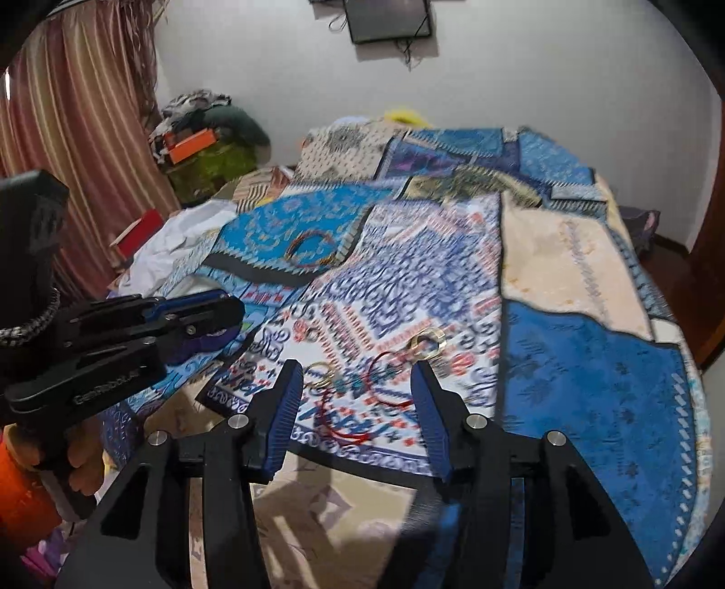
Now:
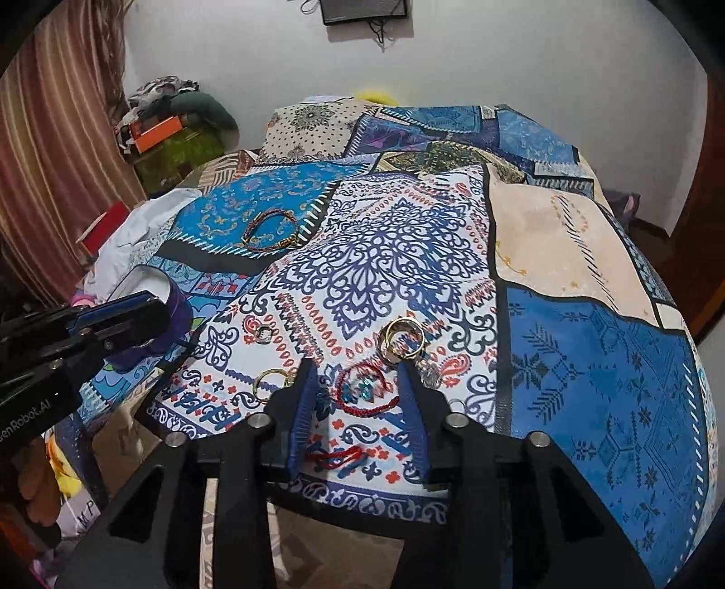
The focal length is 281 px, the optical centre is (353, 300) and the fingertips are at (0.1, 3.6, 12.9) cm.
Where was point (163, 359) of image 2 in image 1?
[221, 354]
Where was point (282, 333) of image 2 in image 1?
[326, 334]
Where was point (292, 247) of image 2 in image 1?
[330, 265]
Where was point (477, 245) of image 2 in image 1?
[487, 268]
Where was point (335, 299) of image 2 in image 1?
[370, 307]
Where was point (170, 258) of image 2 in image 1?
[218, 268]
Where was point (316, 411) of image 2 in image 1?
[351, 392]
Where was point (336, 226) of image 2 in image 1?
[370, 249]
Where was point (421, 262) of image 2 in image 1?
[440, 282]
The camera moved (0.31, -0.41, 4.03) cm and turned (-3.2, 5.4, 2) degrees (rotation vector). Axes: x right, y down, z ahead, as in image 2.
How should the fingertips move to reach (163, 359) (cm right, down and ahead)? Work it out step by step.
Same point in image 1: (221, 354)
Lens distortion: too large to triangulate
Depth by eye ~ 14.4 cm
Right of the camera ~ -11.9 cm
Down from the camera ~ 3.8 cm
Offset = (right, down, depth) - fingertips = (-11.9, 3.8, 14.4) - (0.1, 3.6, 12.9) = (-12.0, 0.2, 1.5) cm
Between the fingers? no
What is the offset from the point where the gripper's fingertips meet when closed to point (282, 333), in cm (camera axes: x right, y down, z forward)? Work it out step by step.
Same point in image 1: (326, 334)
Lens distortion: too large to triangulate
Depth by eye ~ 14.6 cm
Right of the camera = (x - centre x) * depth / focal length = (282 - 353) * 14.6 / 281 = -3.7 cm
Down from the camera = (y - centre y) * depth / focal length = (333 - 300) * 14.6 / 281 = 1.7 cm
Offset = (right, down, depth) - fingertips = (-3.7, 1.7, 14.6) - (0.1, 3.6, 12.9) = (-3.8, -1.9, 1.7) cm
Between the fingers? no
